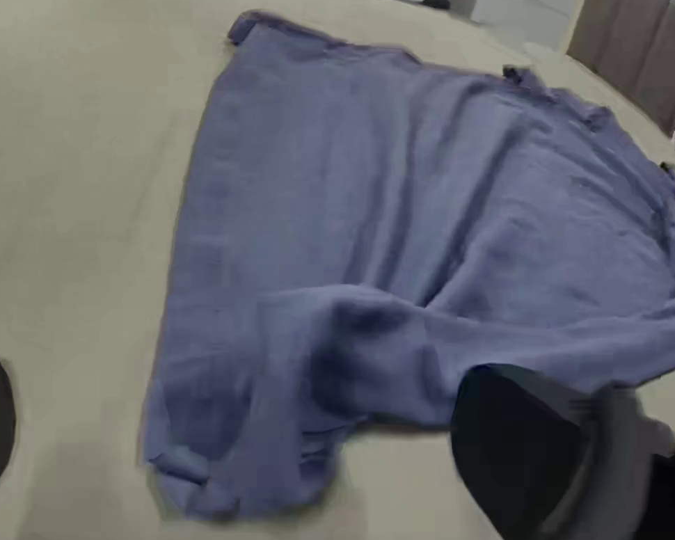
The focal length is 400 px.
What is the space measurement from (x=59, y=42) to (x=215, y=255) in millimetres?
303

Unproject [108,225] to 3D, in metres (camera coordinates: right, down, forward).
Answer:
(-0.104, -0.017, 0.160)

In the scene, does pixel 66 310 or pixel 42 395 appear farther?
pixel 66 310

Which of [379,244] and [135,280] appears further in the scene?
[379,244]

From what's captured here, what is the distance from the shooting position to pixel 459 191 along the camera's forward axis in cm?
26.4

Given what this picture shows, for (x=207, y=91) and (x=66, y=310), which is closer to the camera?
(x=66, y=310)

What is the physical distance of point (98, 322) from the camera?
13.1cm

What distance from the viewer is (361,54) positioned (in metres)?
0.39

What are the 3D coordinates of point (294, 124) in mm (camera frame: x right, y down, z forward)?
(-28, -101, 263)

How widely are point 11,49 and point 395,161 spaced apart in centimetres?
35.8

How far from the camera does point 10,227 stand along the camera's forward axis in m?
0.14

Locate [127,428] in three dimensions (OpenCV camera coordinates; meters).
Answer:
(-0.064, 0.056, 0.114)

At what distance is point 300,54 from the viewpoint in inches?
13.61

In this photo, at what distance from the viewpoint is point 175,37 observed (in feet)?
1.08

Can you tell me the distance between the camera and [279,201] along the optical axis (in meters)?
0.21

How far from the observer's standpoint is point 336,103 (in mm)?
301

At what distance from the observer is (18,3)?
1.035 feet

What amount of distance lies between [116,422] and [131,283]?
59 mm

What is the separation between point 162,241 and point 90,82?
176mm

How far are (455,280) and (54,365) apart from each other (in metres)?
0.19

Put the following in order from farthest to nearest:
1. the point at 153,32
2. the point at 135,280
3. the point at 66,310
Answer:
the point at 153,32 → the point at 135,280 → the point at 66,310

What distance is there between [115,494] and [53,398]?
0.128 ft

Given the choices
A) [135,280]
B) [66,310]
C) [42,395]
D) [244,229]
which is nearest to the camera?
[42,395]
